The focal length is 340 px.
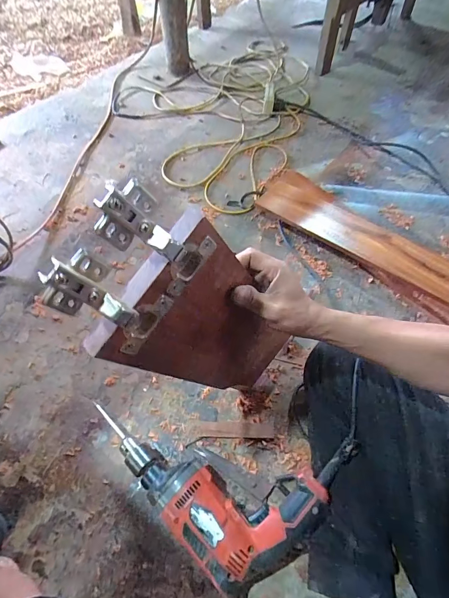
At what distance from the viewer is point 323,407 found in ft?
1.712

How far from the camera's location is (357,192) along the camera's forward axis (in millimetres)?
943

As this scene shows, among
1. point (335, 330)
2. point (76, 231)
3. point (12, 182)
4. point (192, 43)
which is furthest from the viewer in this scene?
point (192, 43)

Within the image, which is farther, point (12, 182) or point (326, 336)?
point (12, 182)

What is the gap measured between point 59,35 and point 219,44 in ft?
3.783

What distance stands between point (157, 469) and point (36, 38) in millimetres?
2455

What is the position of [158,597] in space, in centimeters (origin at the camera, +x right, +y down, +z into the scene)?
(-9.3, 42.3, 47.8)

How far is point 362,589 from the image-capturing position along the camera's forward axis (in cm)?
44.5

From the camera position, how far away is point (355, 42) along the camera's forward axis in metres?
1.440

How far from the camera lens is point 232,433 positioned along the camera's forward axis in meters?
0.591

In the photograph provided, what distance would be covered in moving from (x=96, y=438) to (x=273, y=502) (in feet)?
1.045

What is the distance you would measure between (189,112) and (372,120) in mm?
623

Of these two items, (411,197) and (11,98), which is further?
(11,98)

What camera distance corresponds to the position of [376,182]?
971 millimetres

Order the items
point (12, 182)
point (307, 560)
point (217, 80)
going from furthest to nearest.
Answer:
point (217, 80) → point (12, 182) → point (307, 560)

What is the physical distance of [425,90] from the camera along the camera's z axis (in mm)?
1242

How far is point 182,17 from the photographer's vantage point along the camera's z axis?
117.8 cm

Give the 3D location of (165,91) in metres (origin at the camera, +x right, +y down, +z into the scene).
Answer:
(-0.217, -0.770, 1.252)

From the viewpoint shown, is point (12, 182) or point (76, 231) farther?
point (12, 182)

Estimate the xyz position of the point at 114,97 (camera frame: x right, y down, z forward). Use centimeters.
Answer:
(-40.0, -73.5, 123.4)

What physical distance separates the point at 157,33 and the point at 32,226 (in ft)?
4.937

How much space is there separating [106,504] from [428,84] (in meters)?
1.645

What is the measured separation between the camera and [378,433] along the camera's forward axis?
1.582 ft
